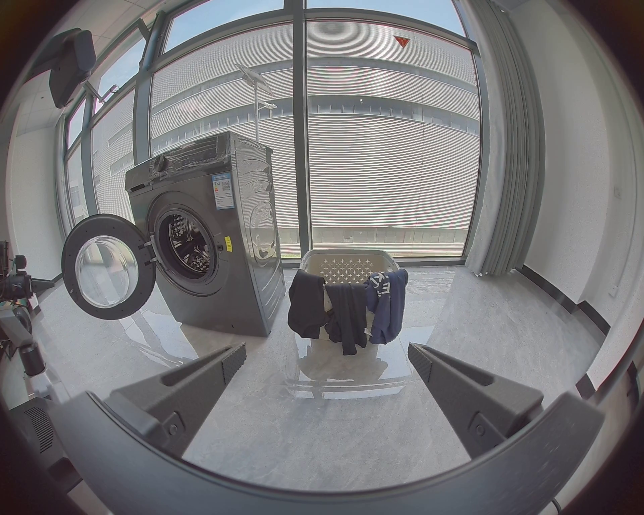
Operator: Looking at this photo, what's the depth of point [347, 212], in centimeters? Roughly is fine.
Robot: 130 cm
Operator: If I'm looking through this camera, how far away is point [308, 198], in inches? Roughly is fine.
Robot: 45 in
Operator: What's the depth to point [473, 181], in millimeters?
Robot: 1121 mm
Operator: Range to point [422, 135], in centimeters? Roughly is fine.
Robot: 101 cm
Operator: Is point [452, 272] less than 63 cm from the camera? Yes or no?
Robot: No
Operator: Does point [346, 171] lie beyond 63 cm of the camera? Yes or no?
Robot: Yes
